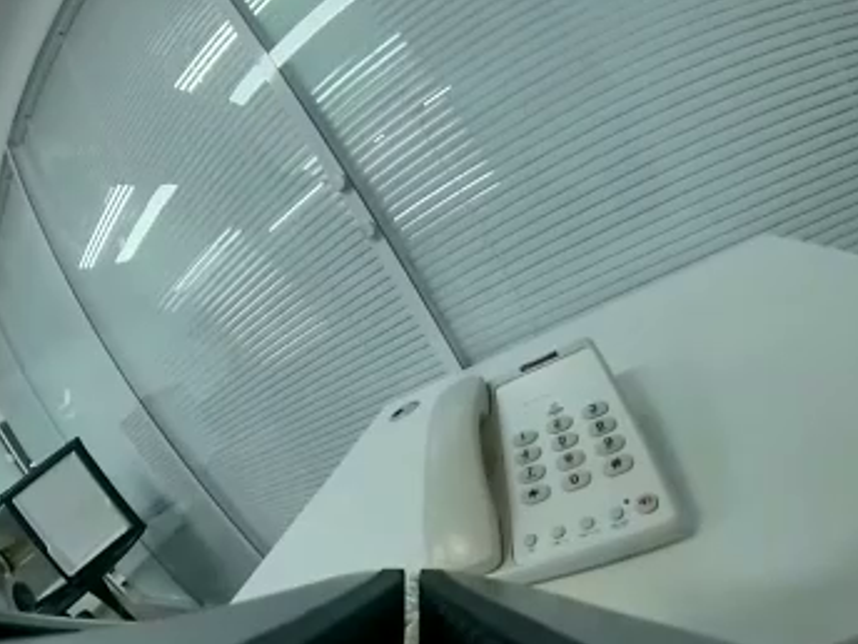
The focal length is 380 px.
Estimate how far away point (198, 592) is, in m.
1.889
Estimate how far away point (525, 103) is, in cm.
54.5
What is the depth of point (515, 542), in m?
0.224
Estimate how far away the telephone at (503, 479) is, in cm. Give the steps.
True size ≈ 15.6 cm
Edge pixels: (424, 504), (644, 437)
Apparent size = √((644 − 424)² + (504 − 437)²) = 230 px
Depth = focal length × true size ÷ apparent size = 380 × 15.6 ÷ 230 = 25.8 cm
